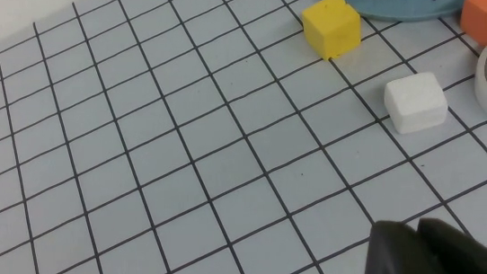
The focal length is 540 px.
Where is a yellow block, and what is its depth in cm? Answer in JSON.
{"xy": [332, 23], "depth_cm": 45.9}
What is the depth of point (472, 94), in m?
0.423
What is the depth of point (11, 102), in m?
0.555
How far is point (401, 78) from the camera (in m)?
0.416
